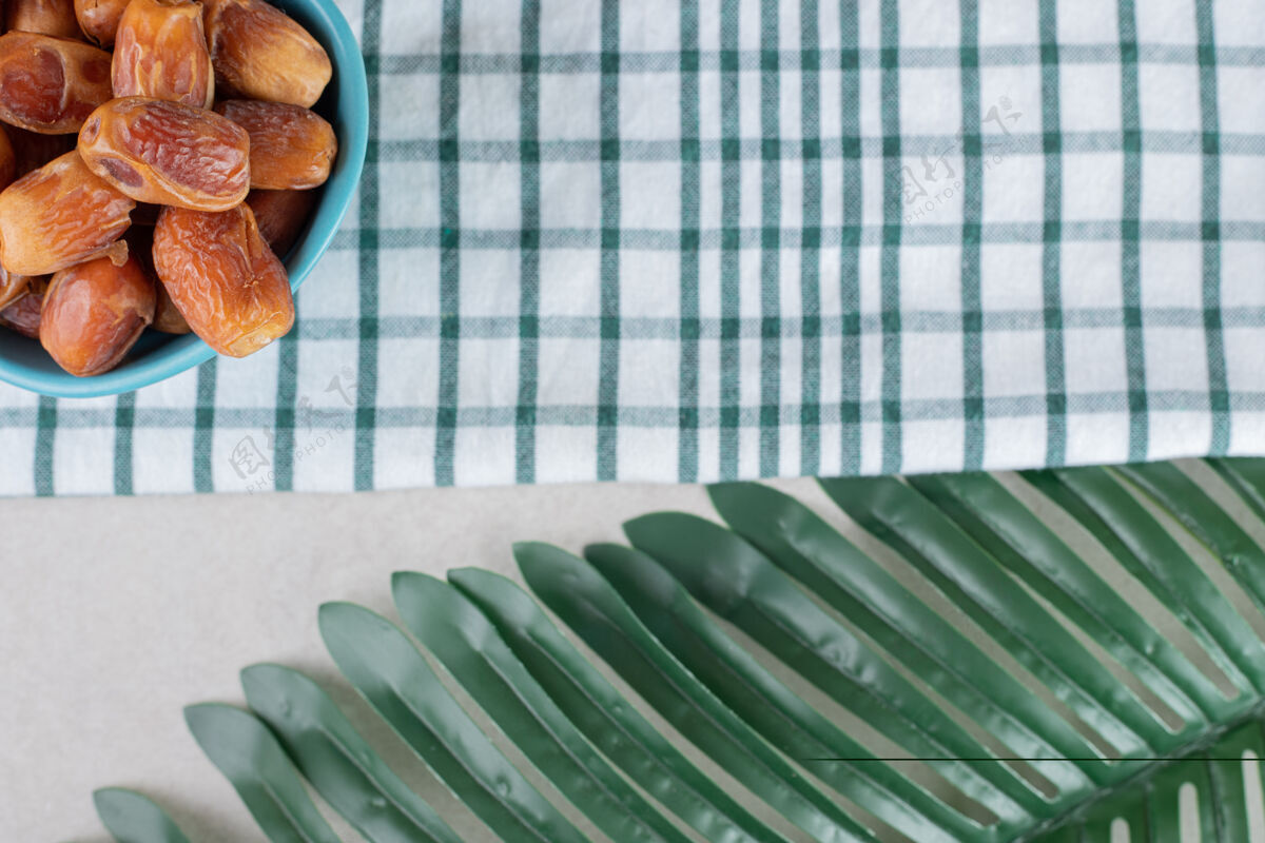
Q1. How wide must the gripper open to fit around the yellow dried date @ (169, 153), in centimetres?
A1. 2.1 centimetres.

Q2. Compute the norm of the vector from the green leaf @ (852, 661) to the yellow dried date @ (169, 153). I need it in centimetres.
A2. 22.3 centimetres.

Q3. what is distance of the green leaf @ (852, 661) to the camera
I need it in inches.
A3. 15.1 inches.

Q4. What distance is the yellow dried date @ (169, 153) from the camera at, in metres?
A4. 0.281 metres.

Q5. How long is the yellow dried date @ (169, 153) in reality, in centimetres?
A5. 3.6 centimetres.

